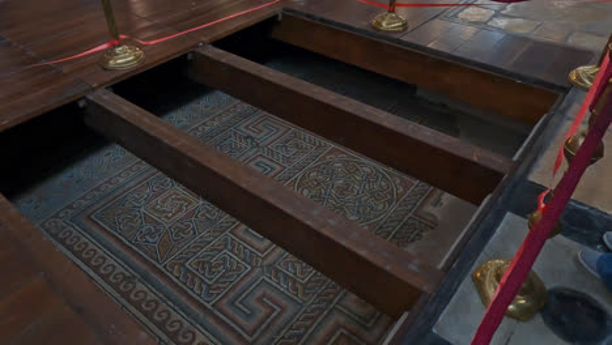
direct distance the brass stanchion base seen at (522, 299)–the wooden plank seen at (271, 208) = 1.19 m
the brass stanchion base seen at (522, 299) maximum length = 0.29 m
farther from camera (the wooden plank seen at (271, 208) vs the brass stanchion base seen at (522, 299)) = the wooden plank
